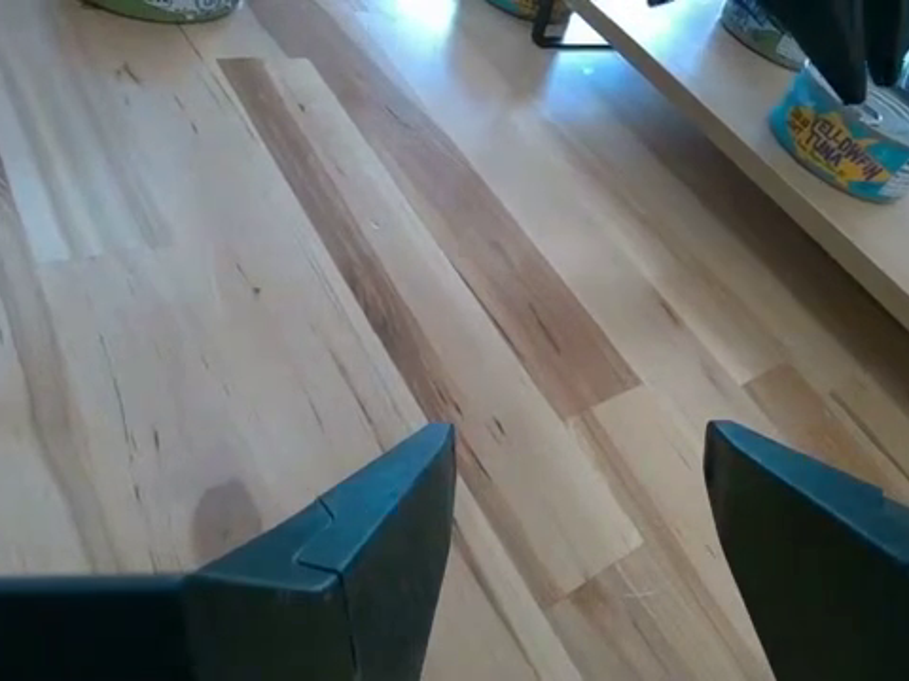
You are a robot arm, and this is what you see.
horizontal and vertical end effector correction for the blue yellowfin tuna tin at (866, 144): right 6 inches, up 2 inches
